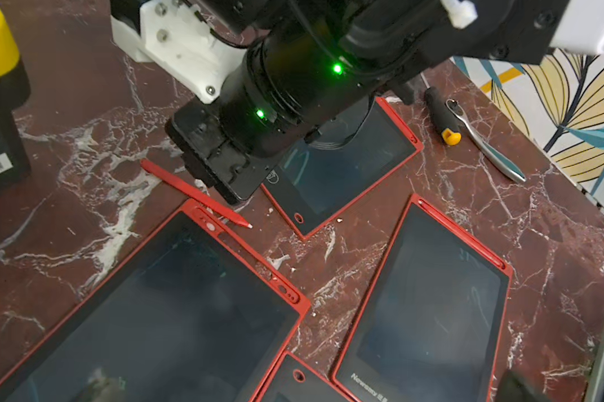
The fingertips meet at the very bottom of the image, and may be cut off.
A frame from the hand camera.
Euclidean distance to the writing tablet at 317,182 from fingertips (cm)	32
fingertip approach distance the red stylus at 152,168 (cm)	25
the large tablet at 418,353 L/R of the fingertips	right
the red stylus sideways correction (cm; count right as positive)	-14
